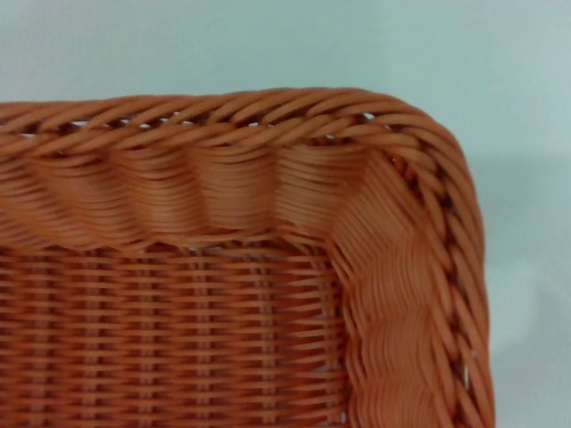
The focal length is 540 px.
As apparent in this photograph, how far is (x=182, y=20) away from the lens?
0.288m

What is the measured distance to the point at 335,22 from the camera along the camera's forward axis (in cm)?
29.3

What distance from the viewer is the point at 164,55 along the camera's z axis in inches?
11.22

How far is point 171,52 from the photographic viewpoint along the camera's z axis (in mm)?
285

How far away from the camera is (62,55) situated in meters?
0.281

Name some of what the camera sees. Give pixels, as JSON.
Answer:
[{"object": "basket", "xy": [268, 224]}]

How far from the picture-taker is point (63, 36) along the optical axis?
0.928 ft
